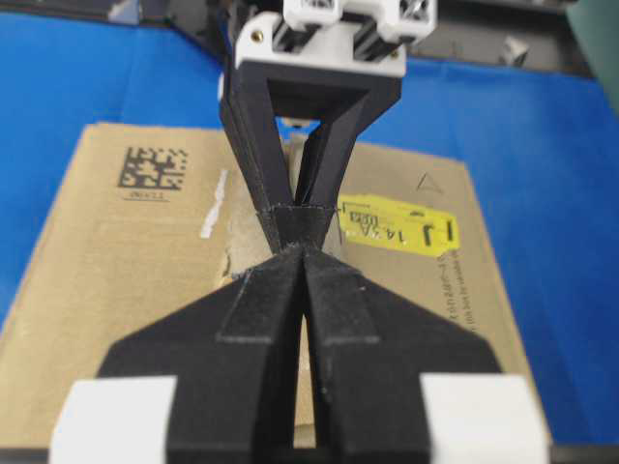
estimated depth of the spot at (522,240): 0.48 metres
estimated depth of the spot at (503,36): 0.69 metres
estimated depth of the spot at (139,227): 0.28 metres
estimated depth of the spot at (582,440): 0.36 metres
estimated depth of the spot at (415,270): 0.28 metres
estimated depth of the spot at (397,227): 0.30 metres
